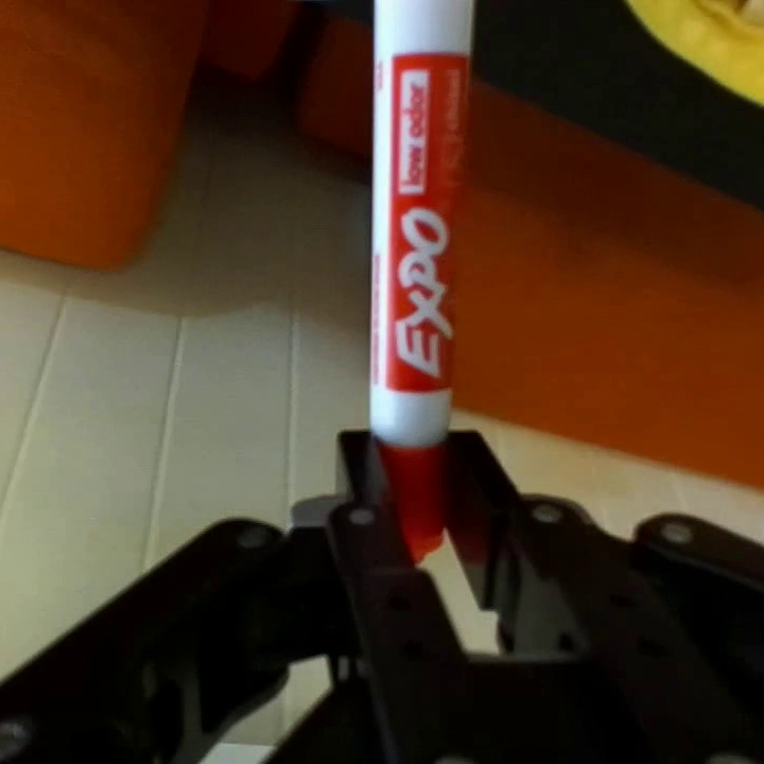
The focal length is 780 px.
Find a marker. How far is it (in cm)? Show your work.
Pixel: (403, 162)
Endpoints: (372, 279), (452, 280)
Size in pixels = sqrt((452 - 372)^2 + (280 - 279)^2) = 80 px
True size: about 1.5 cm
Distance = focal length * true size / size in pixels = 780 * 1.5 / 80 = 14.6 cm
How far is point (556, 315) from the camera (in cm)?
54.6
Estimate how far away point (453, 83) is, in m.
0.135
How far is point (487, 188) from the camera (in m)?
0.503
